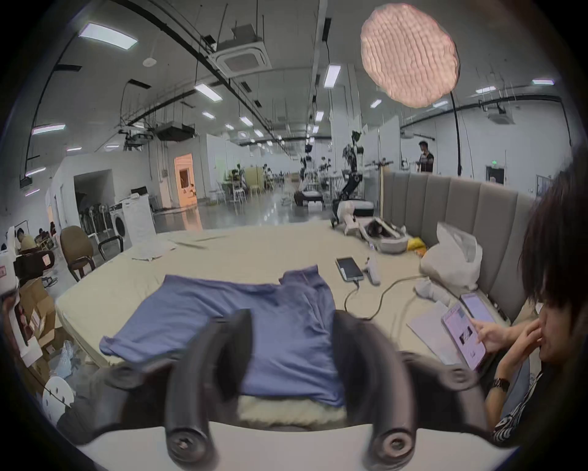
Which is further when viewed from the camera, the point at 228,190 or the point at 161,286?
the point at 228,190

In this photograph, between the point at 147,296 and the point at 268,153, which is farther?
the point at 268,153

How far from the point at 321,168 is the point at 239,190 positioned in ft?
10.523

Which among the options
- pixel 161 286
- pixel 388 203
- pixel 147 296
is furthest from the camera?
pixel 388 203

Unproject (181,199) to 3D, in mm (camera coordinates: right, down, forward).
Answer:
(-4911, -1600, 6454)

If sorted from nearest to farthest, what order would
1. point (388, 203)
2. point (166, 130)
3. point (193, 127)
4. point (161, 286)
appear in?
point (161, 286) < point (388, 203) < point (166, 130) < point (193, 127)

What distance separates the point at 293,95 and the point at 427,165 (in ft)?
20.952

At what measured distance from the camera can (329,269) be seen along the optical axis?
625 millimetres

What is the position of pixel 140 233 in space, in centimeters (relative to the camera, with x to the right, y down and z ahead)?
(-246.2, -3.9, 207.7)

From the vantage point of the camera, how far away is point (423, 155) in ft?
10.474

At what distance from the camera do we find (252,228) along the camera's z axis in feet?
3.846

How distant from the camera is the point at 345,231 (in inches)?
37.78

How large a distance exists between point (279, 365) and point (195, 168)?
26.085ft

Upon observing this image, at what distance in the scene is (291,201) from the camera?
16.281 ft

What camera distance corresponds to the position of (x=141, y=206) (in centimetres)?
206.7

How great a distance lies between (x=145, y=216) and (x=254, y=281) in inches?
111.36

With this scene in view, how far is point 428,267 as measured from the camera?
1.653 ft

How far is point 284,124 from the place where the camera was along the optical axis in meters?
7.020

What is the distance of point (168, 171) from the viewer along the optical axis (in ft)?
19.918

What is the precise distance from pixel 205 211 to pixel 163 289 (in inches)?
196.75

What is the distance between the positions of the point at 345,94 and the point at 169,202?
27.486ft

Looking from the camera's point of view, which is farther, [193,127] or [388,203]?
[193,127]

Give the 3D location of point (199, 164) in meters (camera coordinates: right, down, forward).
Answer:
(-3.998, -3.012, 6.257)
